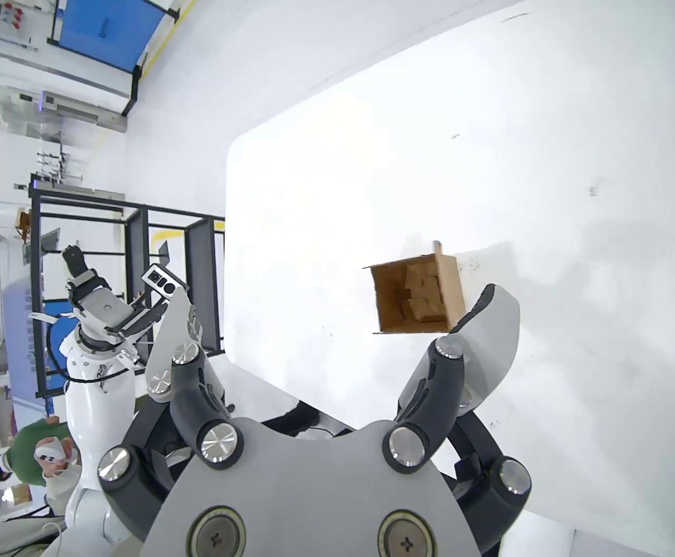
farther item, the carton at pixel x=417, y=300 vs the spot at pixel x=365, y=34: spot at pixel x=365, y=34
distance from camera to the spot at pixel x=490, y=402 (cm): 29.5
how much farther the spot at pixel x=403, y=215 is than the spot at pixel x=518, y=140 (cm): 9.2
